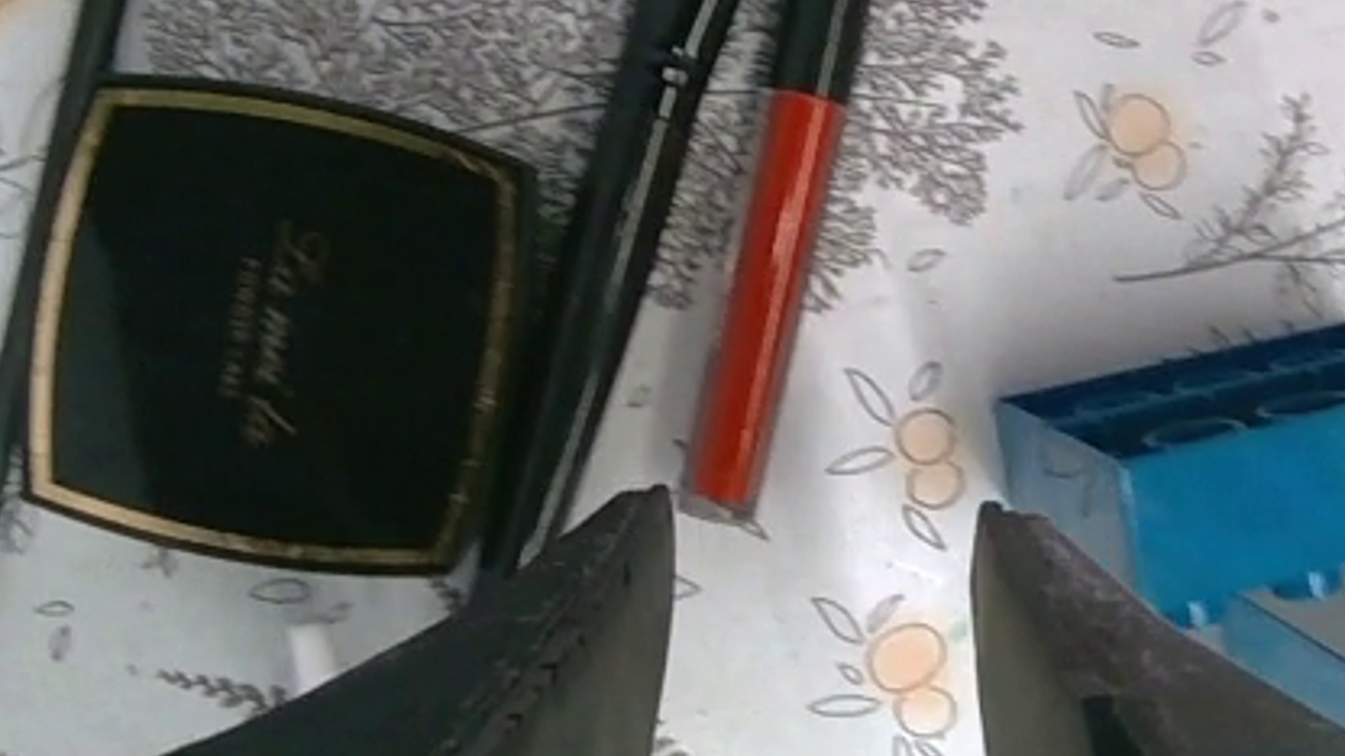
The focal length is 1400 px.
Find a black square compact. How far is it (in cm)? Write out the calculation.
Position in the image: (276, 302)
Endpoints: (40, 283), (513, 373)
Span in the image = sqrt((513 - 40)^2 + (373 - 283)^2) = 481 px
Physical span ≈ 6.6 cm
Distance from the camera = focal length * physical span / span in the image = 1400 * 6.6 / 481 = 19.2 cm
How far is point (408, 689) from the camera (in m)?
0.09
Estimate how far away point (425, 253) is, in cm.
19.6
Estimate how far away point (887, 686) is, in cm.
22.9
